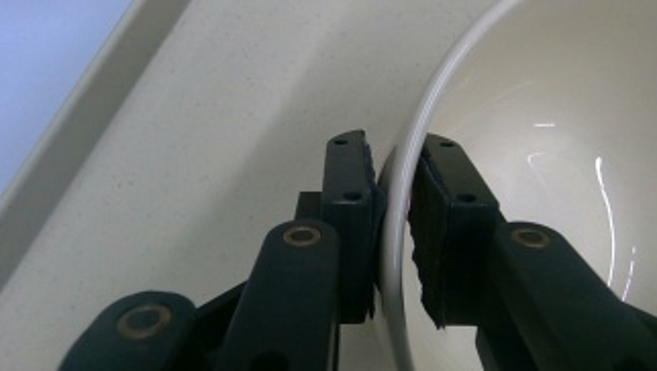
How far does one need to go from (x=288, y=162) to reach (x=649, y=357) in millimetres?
107

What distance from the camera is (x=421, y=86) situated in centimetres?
14.5

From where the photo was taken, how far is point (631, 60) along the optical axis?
4.20 inches

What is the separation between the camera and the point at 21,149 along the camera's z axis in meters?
0.134

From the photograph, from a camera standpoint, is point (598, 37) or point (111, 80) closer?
point (598, 37)

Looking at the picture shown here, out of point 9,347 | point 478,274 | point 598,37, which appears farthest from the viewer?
point 9,347

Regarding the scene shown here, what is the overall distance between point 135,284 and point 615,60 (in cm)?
14.5

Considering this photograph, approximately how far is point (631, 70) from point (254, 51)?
0.350ft

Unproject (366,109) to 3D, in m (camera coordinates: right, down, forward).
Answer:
(0.012, -0.025, 0.143)

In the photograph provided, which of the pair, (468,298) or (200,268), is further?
(200,268)

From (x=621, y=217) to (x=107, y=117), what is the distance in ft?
0.516

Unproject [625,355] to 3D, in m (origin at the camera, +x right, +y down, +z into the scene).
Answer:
(0.035, 0.020, 0.049)

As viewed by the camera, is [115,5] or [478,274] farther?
[115,5]

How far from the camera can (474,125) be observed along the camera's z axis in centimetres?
13.3

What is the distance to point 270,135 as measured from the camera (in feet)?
0.456

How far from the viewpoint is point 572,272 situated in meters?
0.063

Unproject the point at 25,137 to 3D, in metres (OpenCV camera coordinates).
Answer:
(-0.088, -0.014, 0.134)

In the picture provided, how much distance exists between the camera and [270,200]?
0.452 feet

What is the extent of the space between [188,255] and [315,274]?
0.257 ft

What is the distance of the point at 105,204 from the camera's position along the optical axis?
0.434 ft

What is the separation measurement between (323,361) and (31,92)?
5.07 inches

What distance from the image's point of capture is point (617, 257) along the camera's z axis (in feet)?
0.437

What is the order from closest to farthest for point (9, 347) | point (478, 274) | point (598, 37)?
point (478, 274) → point (598, 37) → point (9, 347)
